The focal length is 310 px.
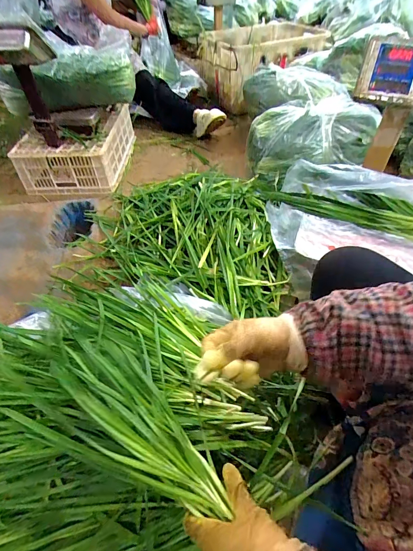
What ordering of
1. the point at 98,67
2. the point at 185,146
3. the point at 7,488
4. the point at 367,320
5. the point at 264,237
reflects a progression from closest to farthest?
the point at 367,320 → the point at 7,488 → the point at 264,237 → the point at 98,67 → the point at 185,146

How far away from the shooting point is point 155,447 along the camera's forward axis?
1.211ft

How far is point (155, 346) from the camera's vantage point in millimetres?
543

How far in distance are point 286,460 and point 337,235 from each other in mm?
473

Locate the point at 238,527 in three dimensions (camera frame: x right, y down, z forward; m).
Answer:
(0.030, 0.234, 0.288)

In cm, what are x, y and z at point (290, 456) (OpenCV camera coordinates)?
(13.6, 29.1, 50.0)

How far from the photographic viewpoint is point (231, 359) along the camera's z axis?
32.3cm

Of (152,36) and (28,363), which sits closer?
(28,363)

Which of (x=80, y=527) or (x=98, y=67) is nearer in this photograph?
(x=80, y=527)

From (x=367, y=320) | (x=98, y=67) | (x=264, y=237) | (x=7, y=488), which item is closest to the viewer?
(x=367, y=320)

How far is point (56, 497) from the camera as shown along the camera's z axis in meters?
0.409

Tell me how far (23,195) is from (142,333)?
1180mm

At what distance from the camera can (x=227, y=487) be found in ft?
1.082

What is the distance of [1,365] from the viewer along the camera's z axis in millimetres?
495

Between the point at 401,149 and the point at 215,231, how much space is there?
1.081 m

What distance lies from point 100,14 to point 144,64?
313 millimetres

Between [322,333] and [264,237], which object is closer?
[322,333]

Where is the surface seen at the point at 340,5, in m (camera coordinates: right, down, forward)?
(0.748, -1.510, 1.736)

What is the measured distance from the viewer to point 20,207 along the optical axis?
1048mm

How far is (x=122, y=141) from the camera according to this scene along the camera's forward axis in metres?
1.526

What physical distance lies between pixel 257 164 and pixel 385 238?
619 millimetres

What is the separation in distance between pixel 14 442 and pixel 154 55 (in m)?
1.983

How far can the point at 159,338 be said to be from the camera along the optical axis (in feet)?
1.805
